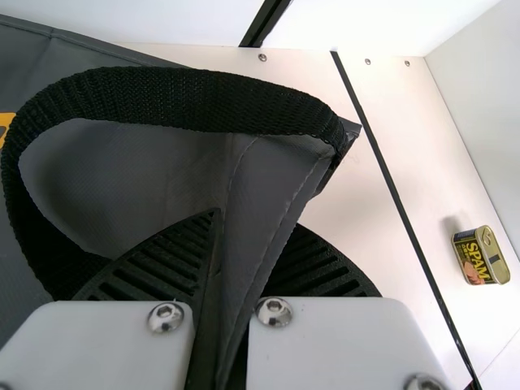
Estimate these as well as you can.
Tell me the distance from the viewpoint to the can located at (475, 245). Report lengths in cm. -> The can located at (475, 245) sits about 54.6 cm away.
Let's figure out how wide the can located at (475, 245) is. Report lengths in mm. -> 71 mm, roughly.
